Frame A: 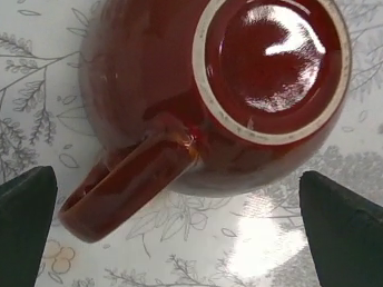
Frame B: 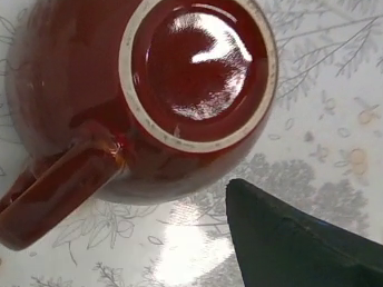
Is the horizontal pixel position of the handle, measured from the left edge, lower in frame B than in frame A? Yes
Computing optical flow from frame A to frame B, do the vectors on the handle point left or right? Left
